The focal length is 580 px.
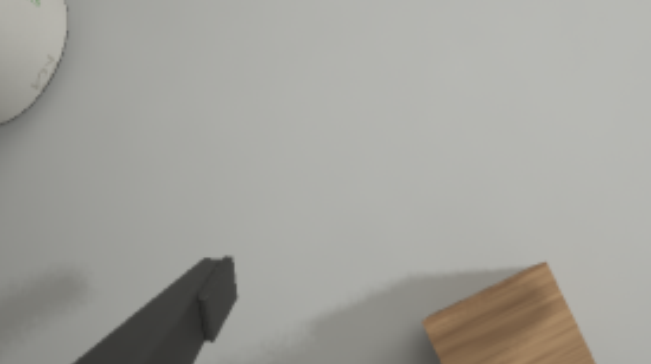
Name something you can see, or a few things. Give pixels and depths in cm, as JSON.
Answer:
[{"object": "block", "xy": [512, 351], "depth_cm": 12.6}]

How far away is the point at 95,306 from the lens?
190 mm

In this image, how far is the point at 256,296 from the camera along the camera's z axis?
17.7 cm

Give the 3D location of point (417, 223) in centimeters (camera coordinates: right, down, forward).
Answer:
(2.7, 1.2, 17.0)

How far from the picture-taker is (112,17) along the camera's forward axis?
0.21 metres

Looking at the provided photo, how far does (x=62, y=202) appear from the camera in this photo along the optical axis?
20.0 cm

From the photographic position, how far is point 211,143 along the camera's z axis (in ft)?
0.62

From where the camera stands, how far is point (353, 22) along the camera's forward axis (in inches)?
7.34

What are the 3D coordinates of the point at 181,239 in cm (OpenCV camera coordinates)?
(-4.8, 1.9, 18.6)

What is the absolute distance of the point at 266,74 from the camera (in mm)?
190

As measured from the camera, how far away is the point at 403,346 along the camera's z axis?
0.539 feet
